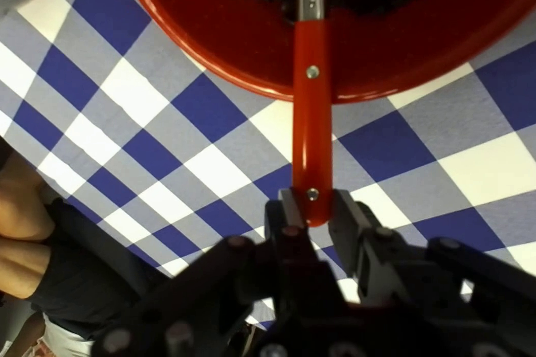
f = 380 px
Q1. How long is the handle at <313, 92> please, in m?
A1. 0.088 m

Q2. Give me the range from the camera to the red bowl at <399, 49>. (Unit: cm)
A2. 15.8 cm

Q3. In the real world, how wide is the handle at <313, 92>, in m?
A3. 0.016 m

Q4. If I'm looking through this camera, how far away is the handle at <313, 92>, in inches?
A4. 6.2 in

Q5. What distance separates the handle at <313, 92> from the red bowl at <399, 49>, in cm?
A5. 4.1 cm

